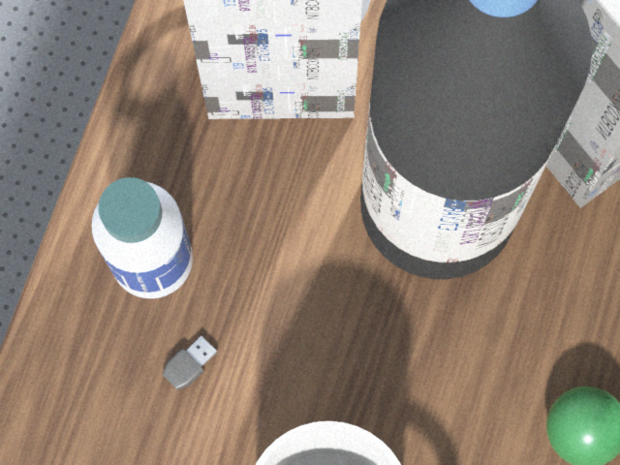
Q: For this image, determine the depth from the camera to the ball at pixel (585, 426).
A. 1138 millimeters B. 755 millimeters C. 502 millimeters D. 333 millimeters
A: B.
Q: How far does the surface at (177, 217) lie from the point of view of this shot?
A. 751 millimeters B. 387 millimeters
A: A.
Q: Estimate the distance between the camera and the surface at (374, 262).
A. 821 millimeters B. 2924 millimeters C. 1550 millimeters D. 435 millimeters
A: A.
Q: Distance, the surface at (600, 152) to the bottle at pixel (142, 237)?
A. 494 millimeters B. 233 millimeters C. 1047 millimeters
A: B.
